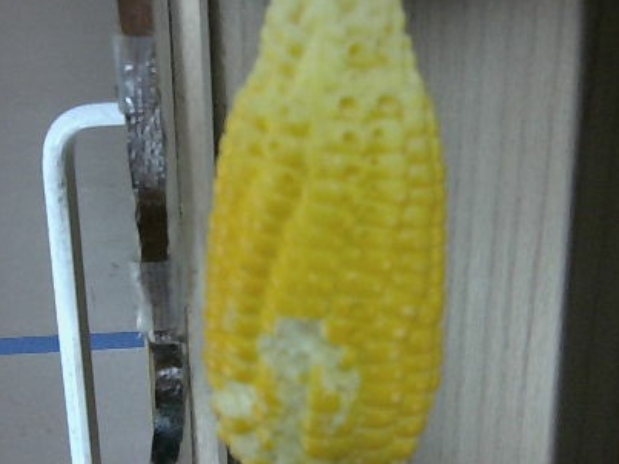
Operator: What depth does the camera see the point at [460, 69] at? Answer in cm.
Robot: Around 26.2cm
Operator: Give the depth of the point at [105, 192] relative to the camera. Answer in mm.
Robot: Around 378mm
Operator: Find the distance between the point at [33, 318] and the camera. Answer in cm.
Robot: Around 39.1cm
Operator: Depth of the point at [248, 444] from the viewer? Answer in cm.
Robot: Around 13.4cm
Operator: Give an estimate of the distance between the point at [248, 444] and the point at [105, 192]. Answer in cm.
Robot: Around 27.0cm
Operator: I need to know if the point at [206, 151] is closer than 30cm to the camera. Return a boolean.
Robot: True
